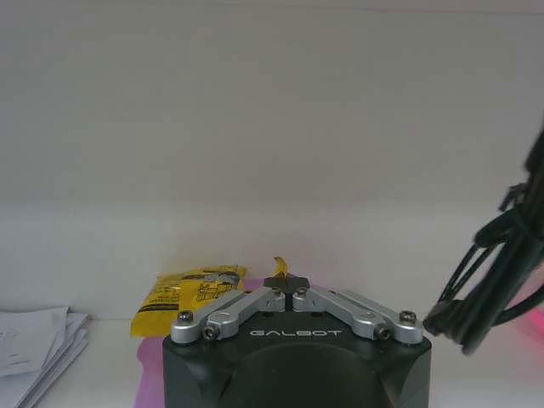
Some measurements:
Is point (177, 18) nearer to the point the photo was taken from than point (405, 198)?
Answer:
yes
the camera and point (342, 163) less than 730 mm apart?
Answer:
yes
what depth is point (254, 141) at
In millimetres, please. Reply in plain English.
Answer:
Somewhere near 390 mm.
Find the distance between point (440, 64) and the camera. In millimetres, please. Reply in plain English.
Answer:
373 mm from the camera.
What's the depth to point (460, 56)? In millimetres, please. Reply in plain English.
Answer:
About 372 mm.
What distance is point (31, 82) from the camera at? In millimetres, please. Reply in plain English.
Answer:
The depth is 358 mm.
